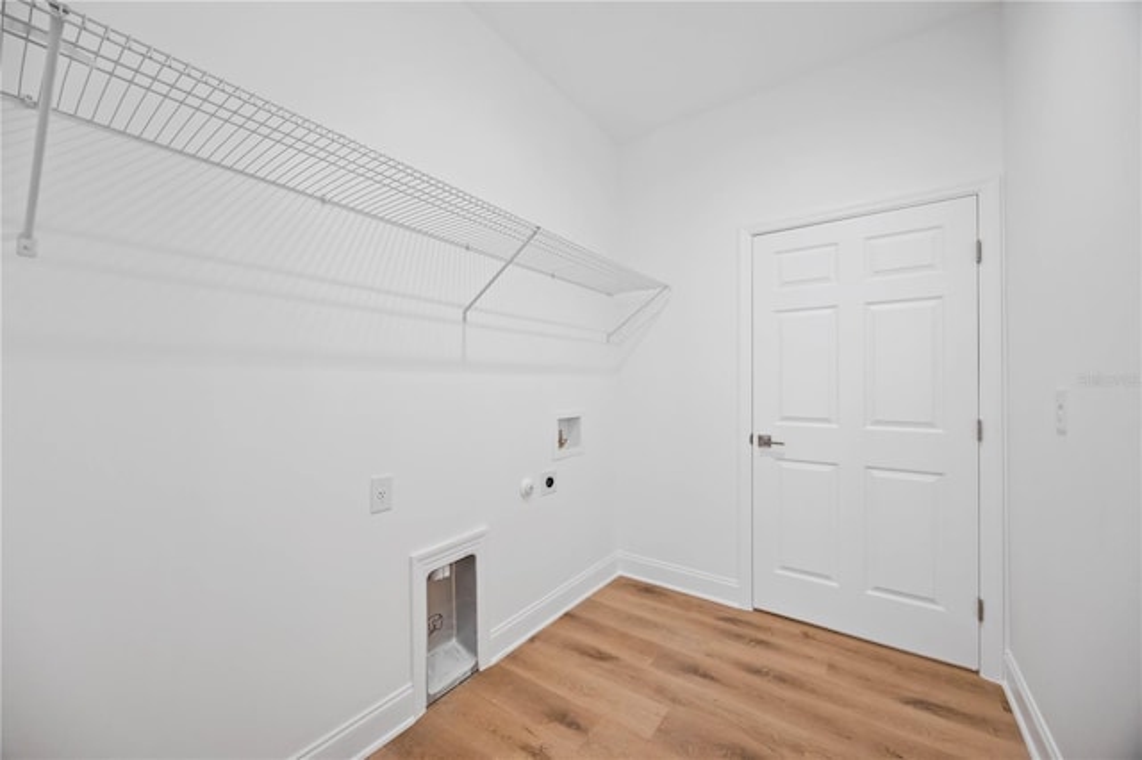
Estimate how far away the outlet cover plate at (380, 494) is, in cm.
153.5
